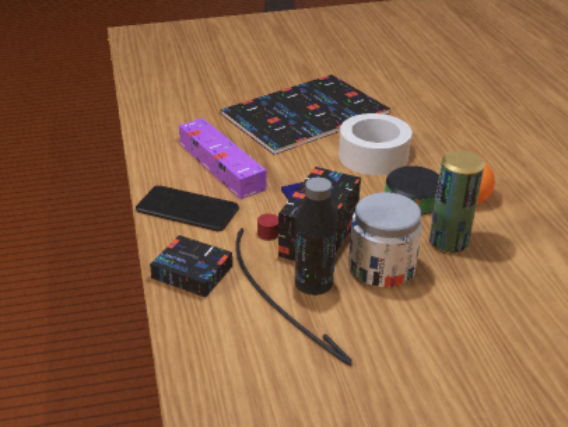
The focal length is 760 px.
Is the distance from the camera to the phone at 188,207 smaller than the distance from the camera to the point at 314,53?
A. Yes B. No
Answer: A. Yes
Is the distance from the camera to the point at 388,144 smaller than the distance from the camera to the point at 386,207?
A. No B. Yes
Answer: A. No
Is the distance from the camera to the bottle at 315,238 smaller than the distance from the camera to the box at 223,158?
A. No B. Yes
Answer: B. Yes
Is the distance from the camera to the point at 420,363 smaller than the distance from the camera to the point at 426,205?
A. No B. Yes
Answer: B. Yes
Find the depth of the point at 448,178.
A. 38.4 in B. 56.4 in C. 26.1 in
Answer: A. 38.4 in
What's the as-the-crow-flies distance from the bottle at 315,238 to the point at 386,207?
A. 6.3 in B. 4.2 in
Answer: B. 4.2 in
